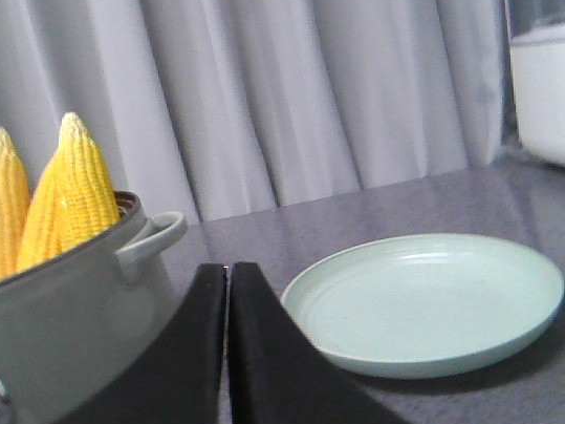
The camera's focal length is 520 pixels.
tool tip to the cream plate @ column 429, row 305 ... 32.4 centimetres
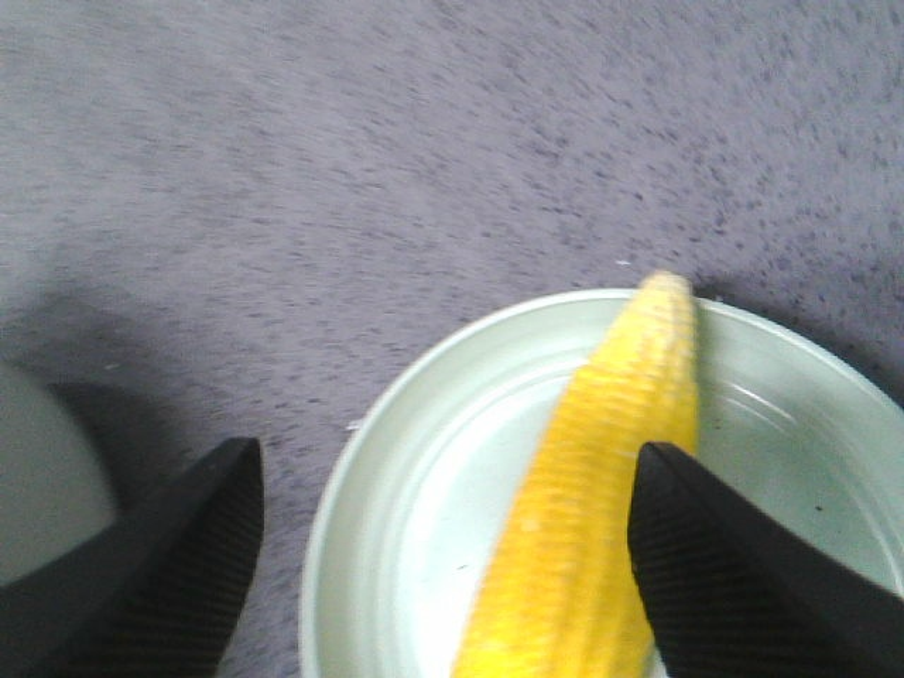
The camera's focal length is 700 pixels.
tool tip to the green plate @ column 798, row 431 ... 12.6 centimetres
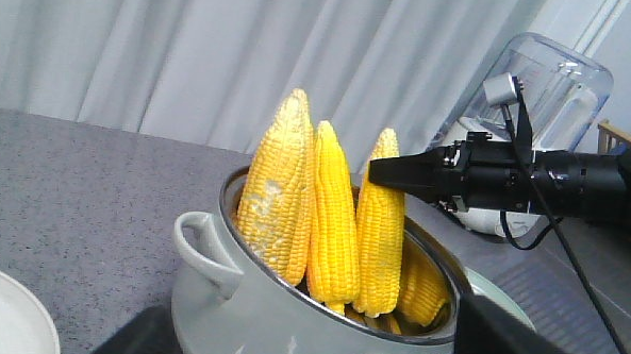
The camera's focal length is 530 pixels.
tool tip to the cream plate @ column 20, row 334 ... 33.0 centimetres
